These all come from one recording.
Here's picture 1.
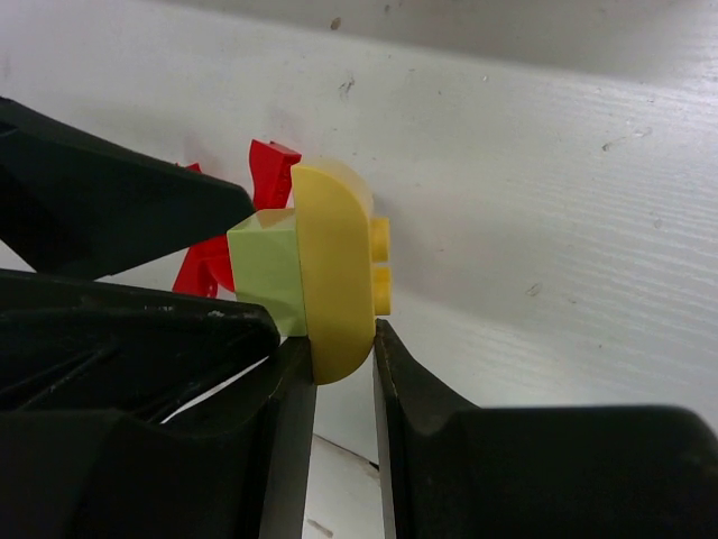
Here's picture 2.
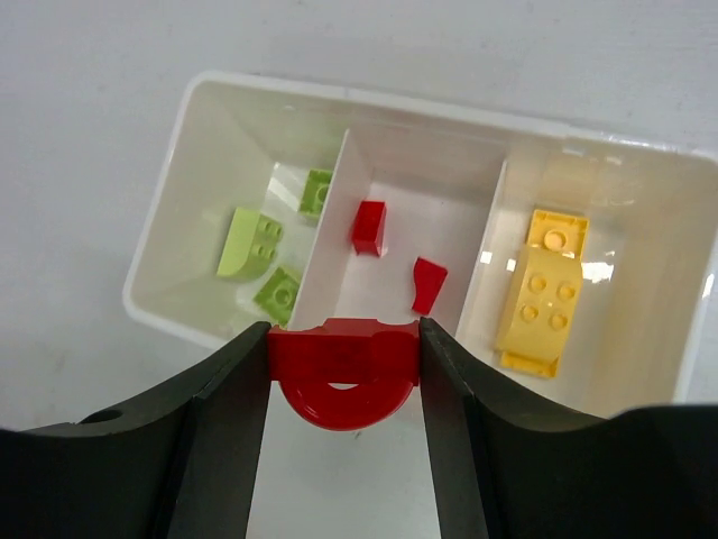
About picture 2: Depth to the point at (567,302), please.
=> 23.8 cm
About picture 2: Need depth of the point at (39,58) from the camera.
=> 41.0 cm
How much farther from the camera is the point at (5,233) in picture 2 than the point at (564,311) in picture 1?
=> 21.7 cm
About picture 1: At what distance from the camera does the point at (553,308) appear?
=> 18.0 cm
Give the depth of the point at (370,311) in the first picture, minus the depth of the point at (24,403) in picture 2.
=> -24.6 cm
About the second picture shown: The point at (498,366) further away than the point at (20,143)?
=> no
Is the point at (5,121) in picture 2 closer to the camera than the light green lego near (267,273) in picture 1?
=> no
